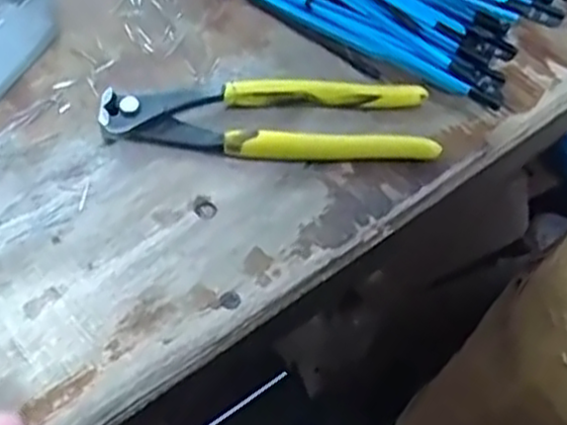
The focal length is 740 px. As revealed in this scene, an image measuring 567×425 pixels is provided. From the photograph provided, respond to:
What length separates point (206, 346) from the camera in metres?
0.309

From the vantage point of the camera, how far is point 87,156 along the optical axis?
1.200 ft

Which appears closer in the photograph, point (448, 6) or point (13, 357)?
point (13, 357)

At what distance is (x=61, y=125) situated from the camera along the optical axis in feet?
1.229

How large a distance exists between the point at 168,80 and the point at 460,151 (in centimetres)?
15.9

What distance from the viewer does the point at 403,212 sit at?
1.184 ft

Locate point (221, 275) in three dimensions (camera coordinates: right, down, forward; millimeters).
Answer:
(-28, 28, 328)

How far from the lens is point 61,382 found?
11.51 inches

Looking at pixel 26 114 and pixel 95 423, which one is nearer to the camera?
pixel 95 423

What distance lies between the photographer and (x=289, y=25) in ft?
1.414

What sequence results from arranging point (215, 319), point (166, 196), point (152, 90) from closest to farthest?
point (215, 319) → point (166, 196) → point (152, 90)

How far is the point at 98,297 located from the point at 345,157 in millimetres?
137

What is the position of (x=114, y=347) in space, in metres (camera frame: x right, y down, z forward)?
(-0.069, 0.055, 0.303)

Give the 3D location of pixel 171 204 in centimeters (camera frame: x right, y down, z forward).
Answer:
(-5.3, -0.4, 35.1)

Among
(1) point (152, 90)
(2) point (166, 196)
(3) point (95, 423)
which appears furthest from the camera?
(1) point (152, 90)

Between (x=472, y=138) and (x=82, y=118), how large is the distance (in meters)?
0.202

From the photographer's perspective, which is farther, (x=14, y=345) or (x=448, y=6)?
(x=448, y=6)

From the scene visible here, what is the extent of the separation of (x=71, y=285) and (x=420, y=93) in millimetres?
203

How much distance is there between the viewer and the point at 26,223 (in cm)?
33.9

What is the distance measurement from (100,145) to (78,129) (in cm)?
1.5

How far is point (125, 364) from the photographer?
298 millimetres

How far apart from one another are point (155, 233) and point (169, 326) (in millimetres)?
49

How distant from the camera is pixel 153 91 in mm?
390
